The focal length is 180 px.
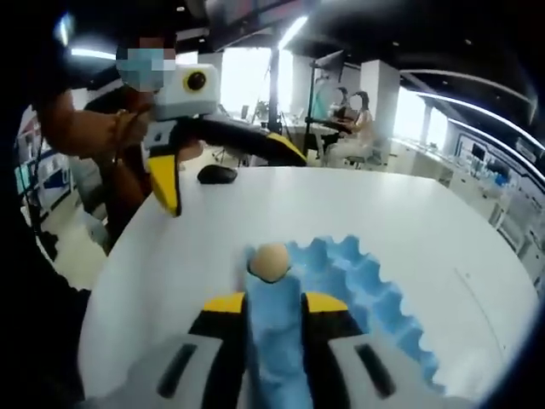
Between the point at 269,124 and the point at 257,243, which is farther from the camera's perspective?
the point at 269,124

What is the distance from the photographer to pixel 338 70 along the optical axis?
107.1 cm

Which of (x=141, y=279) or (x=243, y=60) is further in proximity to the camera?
(x=243, y=60)

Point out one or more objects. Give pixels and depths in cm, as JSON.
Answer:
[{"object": "egg", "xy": [271, 262], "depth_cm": 15.7}, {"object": "black computer mouse", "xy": [217, 175], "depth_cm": 39.4}, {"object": "tray", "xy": [358, 272], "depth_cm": 17.5}]

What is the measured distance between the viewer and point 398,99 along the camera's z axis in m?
3.062

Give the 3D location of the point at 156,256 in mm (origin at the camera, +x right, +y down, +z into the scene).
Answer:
(-163, 63, 200)

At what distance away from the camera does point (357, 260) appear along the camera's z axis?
7.48 inches

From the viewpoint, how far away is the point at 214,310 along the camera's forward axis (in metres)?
0.080

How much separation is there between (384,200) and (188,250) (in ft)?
1.402

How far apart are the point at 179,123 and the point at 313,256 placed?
0.205 metres

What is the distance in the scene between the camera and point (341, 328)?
2.58 inches

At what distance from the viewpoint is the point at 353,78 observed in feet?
10.831

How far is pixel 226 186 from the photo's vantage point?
0.392 m

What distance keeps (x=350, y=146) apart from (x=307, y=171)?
63.54 inches

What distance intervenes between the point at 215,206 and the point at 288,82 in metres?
4.287

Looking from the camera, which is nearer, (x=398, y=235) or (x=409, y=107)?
(x=398, y=235)

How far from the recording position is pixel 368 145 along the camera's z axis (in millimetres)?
1747

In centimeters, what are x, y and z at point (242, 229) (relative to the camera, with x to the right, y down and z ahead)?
(-5.0, 2.9, 26.6)
